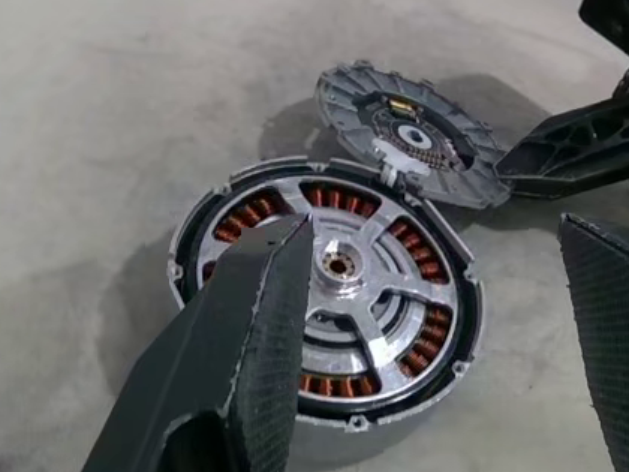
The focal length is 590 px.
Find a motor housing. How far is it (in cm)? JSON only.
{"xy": [327, 306], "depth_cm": 14.5}
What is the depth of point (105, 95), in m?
0.194
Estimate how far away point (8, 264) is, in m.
0.143
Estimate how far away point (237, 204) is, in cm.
16.4
